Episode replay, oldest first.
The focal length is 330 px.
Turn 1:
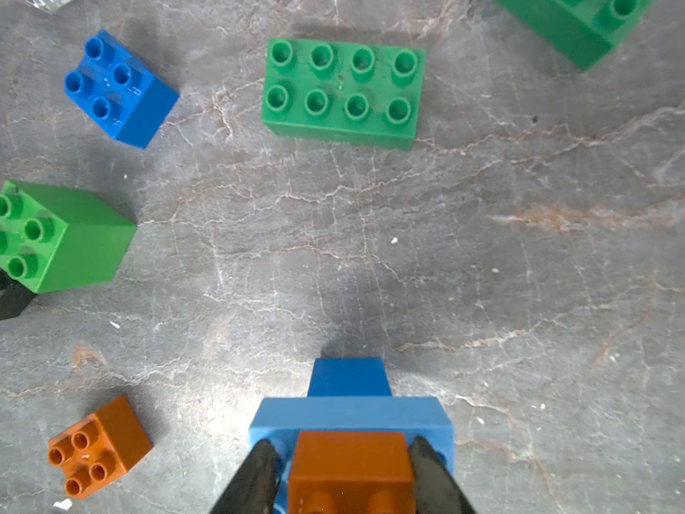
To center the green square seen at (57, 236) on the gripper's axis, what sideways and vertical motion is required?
left by 114 mm, up by 39 mm

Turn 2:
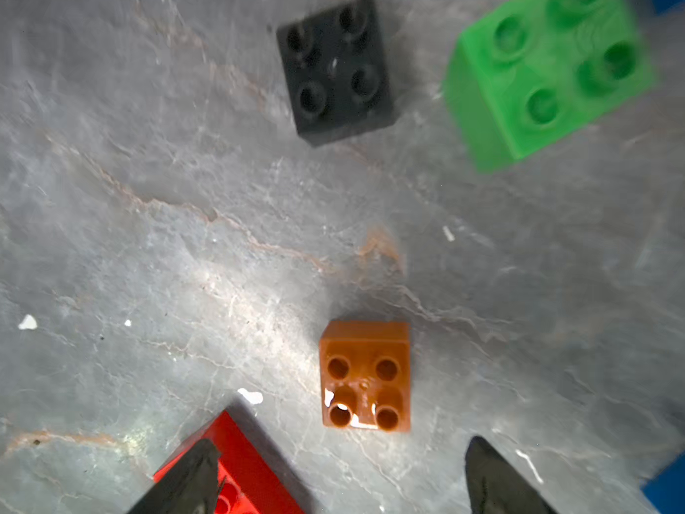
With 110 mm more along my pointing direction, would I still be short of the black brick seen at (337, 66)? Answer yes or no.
no

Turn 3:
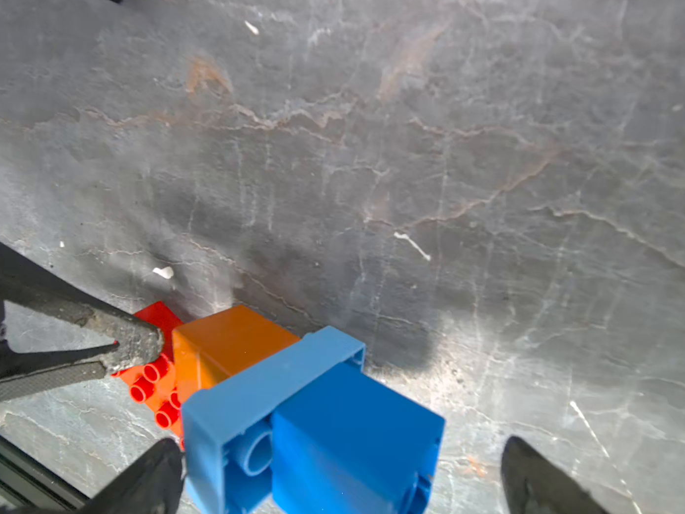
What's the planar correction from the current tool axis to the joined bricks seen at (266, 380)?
left by 24 mm, up by 11 mm

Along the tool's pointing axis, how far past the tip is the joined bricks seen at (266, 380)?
15 mm

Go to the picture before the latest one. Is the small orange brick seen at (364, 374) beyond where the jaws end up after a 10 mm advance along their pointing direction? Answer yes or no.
yes

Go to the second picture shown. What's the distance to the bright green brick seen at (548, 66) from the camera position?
75 mm

